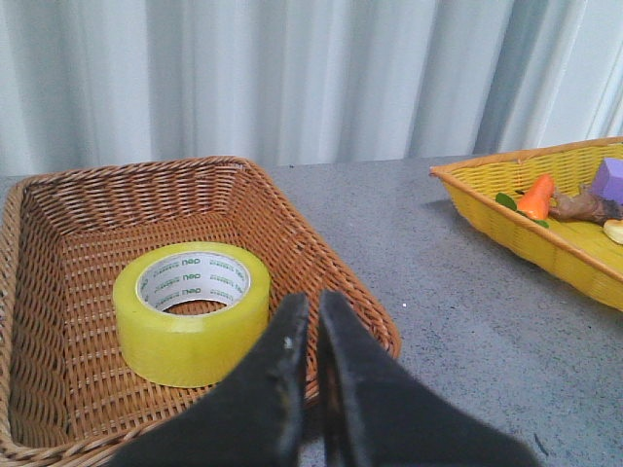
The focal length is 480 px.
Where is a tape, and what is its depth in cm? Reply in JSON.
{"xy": [182, 350], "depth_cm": 30.4}
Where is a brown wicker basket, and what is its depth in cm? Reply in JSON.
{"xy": [76, 224], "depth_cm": 46.9}
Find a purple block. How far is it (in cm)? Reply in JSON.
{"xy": [606, 185], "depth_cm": 61.0}
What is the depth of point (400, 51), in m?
0.714
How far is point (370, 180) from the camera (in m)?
0.679
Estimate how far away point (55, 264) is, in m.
0.413
